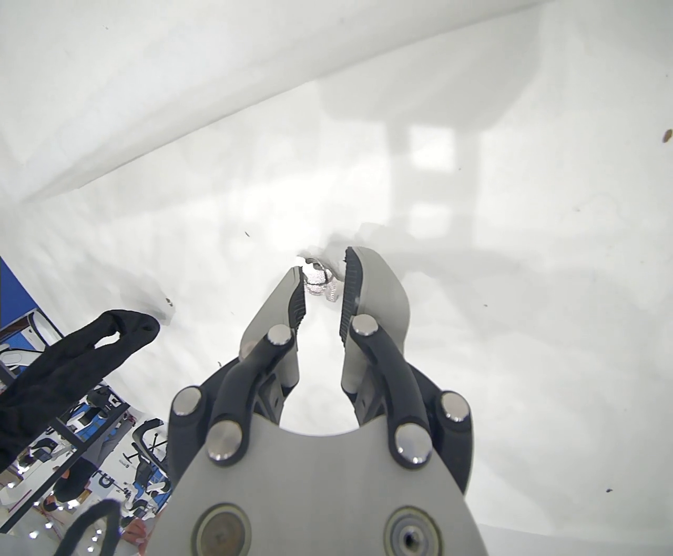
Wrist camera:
Distance of the point at [140, 493] from the lens?
=> The camera is 400.7 centimetres from the point at [140, 493].
Distance of the point at [151, 440] from the lens?
=> The camera is 379.9 centimetres from the point at [151, 440].
Distance of the point at [257, 218] from the lens?
=> The camera is 13.8 centimetres from the point at [257, 218].
Distance of the small shiny key at [317, 279] from the lens?
=> The camera is 13.3 centimetres from the small shiny key at [317, 279].
Distance of the point at [319, 195] from the lens?
=> The camera is 11.8 centimetres from the point at [319, 195].
